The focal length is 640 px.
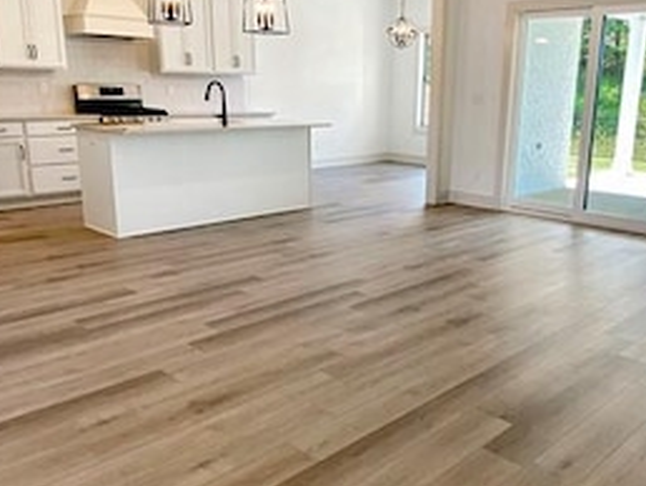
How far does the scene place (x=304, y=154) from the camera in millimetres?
6724

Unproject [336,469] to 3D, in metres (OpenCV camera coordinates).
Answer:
(0.06, 0.77, 2.19)

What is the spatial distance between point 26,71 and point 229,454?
6.45 metres

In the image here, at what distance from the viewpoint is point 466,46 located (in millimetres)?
6697

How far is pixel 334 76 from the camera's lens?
1015cm

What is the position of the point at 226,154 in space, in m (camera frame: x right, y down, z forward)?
(-0.84, -0.83, 6.11)

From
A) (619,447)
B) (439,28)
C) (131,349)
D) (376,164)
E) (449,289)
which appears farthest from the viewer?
(376,164)

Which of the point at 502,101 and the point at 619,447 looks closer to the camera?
the point at 619,447

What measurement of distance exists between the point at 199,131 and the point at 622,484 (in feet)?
14.9

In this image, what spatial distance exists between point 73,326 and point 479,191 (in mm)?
4584

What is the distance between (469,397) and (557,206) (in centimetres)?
422

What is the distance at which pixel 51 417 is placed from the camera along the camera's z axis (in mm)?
2602

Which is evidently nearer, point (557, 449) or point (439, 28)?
point (557, 449)

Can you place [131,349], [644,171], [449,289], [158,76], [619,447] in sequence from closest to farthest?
[619,447]
[131,349]
[449,289]
[644,171]
[158,76]

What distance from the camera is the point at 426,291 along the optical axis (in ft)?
13.3

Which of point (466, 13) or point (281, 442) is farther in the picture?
point (466, 13)

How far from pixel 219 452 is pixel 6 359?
1403 millimetres

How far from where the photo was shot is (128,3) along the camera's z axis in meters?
7.59

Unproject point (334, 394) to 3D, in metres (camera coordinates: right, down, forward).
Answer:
(0.07, 0.64, 2.71)

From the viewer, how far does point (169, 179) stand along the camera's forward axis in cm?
578

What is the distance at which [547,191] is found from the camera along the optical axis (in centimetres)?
657

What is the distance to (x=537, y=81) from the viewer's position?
6374 mm

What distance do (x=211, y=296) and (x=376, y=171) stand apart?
6.11 meters
